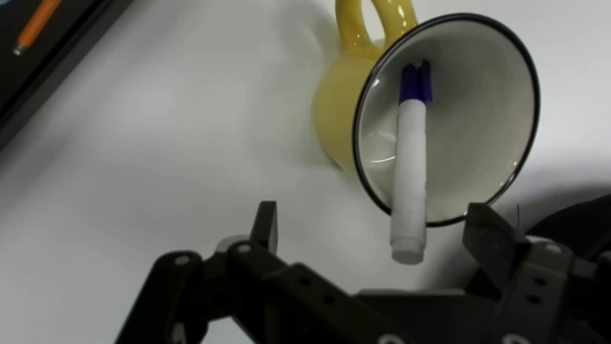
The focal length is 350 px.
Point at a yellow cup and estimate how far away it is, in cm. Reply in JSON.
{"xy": [337, 109], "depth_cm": 21.5}
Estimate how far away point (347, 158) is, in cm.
22.4
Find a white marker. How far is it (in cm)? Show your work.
Position in the image: (409, 167)
Edges: (395, 161), (426, 163)
Size in pixels = sqrt((426 - 395)**2 + (163 - 161)**2) = 31 px
Actual size ~ 1.4 cm
Depth = focal length * actual size / size in pixels = 350 * 1.4 / 31 = 15.8 cm
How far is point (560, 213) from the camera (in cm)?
25.9
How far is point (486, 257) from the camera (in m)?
0.141
